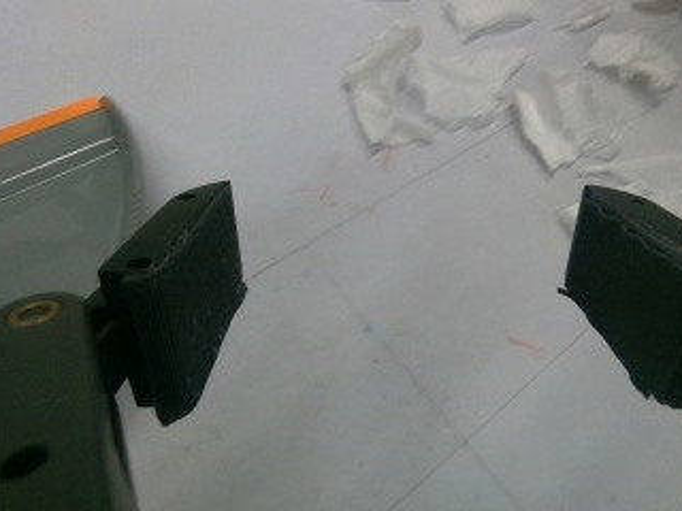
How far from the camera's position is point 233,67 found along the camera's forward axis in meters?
0.24

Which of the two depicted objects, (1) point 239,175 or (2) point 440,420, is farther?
(1) point 239,175

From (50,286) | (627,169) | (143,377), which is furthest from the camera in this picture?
(627,169)

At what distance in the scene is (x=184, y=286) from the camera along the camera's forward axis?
0.08 metres

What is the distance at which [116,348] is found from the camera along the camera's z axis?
3.02 inches

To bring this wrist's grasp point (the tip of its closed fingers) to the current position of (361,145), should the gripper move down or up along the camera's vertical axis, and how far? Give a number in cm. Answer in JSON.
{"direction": "up", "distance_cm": 4.6}

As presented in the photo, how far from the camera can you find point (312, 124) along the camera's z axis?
223 millimetres

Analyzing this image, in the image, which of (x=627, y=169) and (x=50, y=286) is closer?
(x=50, y=286)

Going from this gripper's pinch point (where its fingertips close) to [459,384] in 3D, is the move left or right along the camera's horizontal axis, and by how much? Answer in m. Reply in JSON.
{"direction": "right", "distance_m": 0.028}

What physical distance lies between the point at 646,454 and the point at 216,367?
0.15 m

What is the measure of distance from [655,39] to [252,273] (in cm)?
26.8

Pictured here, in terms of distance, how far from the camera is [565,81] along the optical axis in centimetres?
23.3

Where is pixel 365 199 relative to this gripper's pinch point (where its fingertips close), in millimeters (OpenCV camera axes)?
(-2, -20, 93)

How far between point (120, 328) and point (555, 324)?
149 mm

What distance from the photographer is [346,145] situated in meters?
0.21

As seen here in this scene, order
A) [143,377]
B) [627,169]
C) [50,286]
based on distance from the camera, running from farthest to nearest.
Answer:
[627,169] → [50,286] → [143,377]

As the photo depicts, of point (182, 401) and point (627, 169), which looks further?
point (627, 169)

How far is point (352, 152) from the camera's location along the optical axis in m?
0.21

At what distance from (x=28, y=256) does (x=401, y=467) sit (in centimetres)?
15.7

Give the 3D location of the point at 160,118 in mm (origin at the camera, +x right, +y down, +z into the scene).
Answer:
(-84, -65, 224)

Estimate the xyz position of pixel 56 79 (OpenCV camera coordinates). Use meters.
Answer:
(-0.139, -0.086, 0.237)

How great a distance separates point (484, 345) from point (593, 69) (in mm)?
176

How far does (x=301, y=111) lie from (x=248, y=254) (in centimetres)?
8.3

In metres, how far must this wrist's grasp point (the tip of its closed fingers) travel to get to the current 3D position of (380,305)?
0.07

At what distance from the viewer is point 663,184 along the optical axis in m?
0.20

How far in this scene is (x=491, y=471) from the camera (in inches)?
5.66

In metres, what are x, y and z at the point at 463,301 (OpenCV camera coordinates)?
(0.047, 0.018, 0.175)
